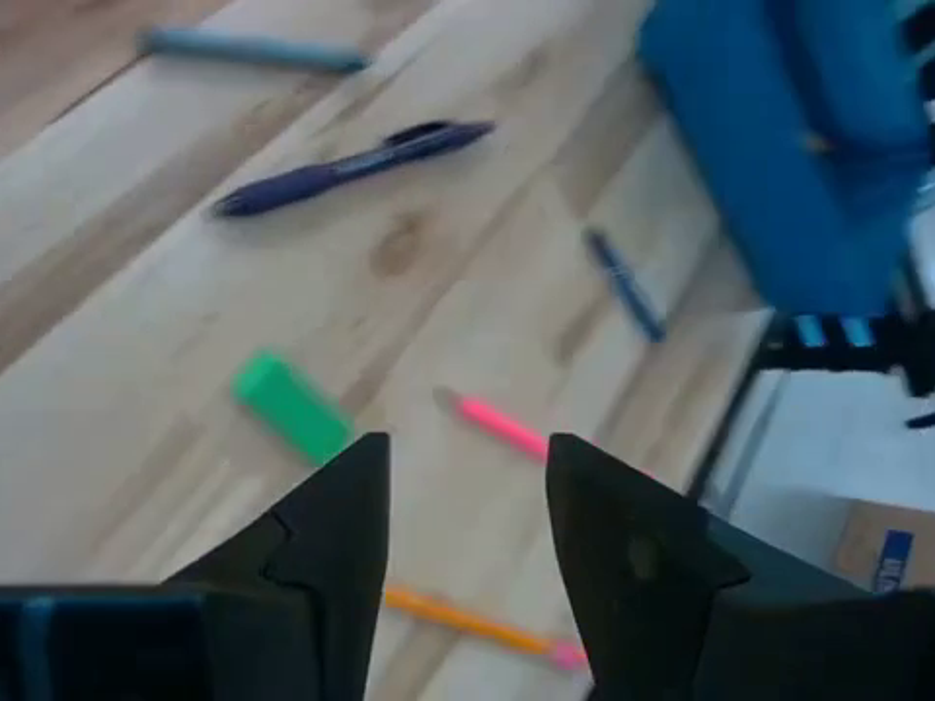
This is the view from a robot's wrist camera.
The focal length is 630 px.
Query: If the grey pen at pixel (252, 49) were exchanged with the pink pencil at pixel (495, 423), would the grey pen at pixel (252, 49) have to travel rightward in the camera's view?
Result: yes
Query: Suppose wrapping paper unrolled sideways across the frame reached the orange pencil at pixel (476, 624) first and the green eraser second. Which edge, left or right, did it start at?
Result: right
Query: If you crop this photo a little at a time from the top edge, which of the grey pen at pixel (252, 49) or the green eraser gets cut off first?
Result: the grey pen
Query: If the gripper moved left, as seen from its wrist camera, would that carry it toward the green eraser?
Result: yes
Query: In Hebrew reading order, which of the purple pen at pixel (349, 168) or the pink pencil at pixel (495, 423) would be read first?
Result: the pink pencil
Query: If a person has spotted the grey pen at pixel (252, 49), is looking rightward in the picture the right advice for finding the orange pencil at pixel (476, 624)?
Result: yes
